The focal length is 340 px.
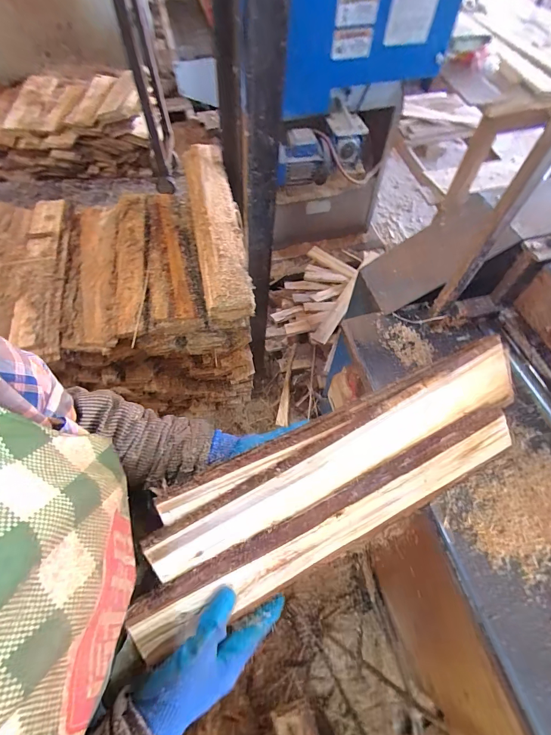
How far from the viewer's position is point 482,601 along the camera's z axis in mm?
401

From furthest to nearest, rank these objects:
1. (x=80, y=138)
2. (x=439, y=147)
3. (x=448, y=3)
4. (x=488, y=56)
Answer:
1. (x=439, y=147)
2. (x=80, y=138)
3. (x=488, y=56)
4. (x=448, y=3)

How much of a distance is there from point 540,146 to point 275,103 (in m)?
0.320

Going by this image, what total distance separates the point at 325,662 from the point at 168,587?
3.119 feet

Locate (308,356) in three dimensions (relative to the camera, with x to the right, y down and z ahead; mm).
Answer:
(136, -45, 1386)

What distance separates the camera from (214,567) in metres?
0.371

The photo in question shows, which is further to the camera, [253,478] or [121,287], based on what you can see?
[121,287]

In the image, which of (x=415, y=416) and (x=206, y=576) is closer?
(x=206, y=576)

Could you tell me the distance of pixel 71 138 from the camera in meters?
2.025

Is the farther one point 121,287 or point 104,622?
point 121,287

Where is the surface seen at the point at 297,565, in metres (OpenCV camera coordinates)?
(0.026, 0.231, 0.393)

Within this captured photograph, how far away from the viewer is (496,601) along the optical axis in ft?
1.313

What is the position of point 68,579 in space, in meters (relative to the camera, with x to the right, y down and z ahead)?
(-0.130, 0.133, 0.212)

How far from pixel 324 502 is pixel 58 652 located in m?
0.282

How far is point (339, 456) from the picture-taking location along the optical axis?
1.353 ft

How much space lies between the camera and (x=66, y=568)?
215mm

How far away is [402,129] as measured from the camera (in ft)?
6.129

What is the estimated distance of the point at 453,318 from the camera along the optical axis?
1.989 ft

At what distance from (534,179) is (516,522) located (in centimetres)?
41.7

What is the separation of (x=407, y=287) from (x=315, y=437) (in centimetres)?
35.8

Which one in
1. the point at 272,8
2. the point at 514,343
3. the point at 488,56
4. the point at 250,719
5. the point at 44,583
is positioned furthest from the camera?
the point at 488,56

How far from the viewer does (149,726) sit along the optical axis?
11.86 inches

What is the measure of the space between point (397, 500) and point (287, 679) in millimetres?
1004
